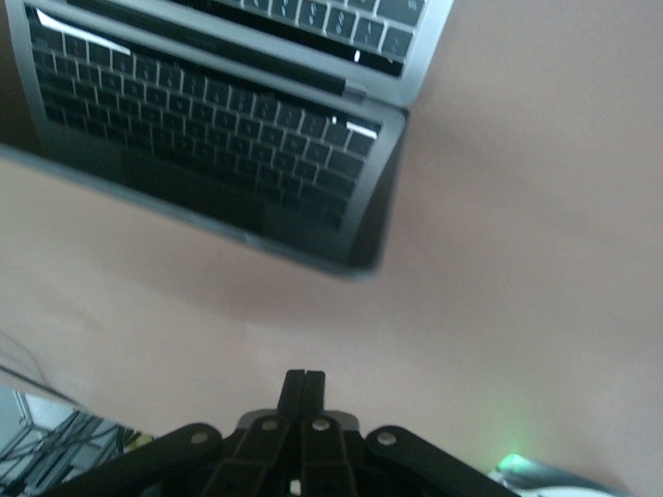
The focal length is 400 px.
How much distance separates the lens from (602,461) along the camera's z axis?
0.43 metres

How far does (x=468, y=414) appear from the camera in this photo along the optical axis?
1.416 ft

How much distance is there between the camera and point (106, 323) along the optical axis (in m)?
0.48

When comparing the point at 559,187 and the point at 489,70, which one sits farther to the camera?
the point at 559,187

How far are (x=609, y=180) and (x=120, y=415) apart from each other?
26.19 inches

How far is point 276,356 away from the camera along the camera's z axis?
0.45 m

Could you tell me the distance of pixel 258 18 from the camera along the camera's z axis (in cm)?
25.9

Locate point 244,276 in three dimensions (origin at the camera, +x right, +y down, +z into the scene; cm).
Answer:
(-8.7, 2.6, 39.2)

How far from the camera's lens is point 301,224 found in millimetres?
341

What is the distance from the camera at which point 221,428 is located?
1.798ft

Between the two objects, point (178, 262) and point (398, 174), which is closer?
point (398, 174)

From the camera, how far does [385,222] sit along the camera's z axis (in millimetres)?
328

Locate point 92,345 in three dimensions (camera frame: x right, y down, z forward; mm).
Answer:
(-308, 121, 506)

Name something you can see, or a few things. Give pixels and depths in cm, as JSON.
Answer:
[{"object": "laptop", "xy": [208, 136], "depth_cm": 31.4}]

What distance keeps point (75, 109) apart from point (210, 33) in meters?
0.14

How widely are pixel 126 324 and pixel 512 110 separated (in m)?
0.45

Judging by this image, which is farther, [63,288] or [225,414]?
[225,414]

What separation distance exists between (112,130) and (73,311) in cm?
26.2
